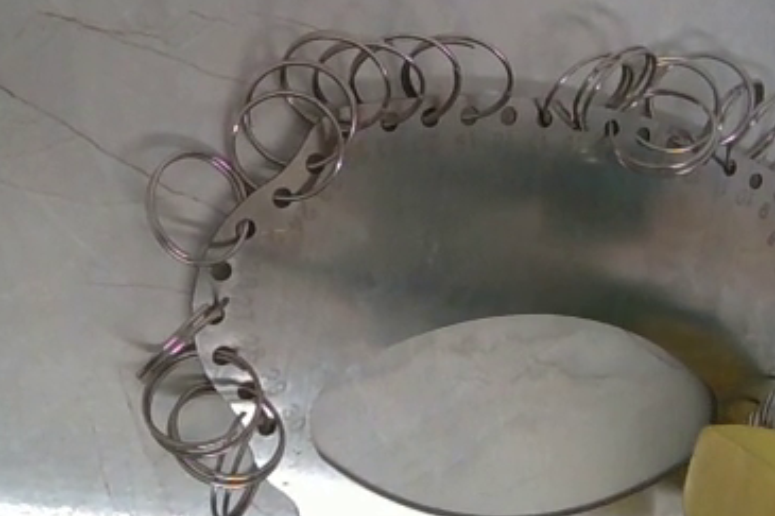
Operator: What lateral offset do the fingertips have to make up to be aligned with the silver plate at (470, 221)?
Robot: 1.6 inches right
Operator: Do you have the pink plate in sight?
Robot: nope
